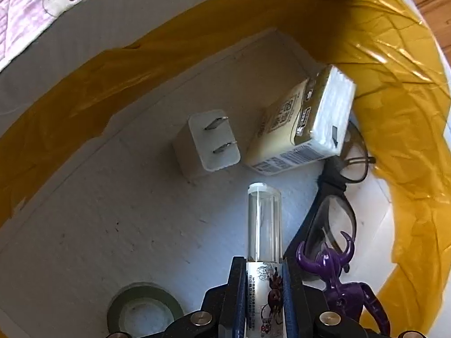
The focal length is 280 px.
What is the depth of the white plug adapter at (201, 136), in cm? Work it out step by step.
Physical span: about 3.1 cm
Edges: (193, 114), (214, 171)
Span in pixels = sqrt((214 - 193)^2 + (171 - 114)^2) = 61 px
Depth = focal length * physical span / span in pixels = 280 * 3.1 / 61 = 14.2 cm
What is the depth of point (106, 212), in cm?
14.0
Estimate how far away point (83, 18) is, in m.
0.04
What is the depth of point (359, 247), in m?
0.24
